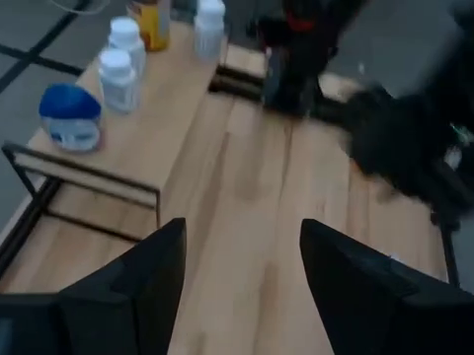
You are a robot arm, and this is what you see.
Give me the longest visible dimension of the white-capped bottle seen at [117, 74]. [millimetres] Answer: 89
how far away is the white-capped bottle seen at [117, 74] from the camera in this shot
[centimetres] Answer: 42.7
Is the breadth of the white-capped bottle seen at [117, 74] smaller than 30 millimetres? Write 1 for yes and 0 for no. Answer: 0
